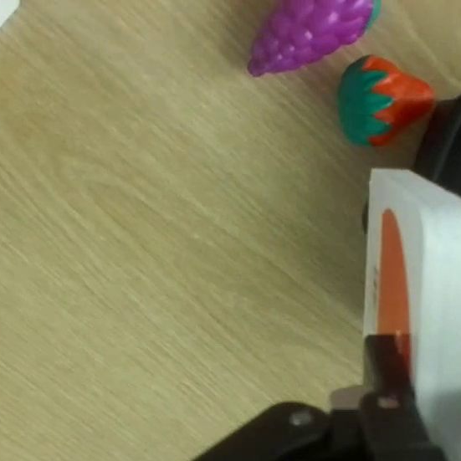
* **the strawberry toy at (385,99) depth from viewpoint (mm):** 300
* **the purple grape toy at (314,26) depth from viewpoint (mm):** 296
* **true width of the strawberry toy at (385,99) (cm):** 4.0
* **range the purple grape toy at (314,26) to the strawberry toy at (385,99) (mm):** 49
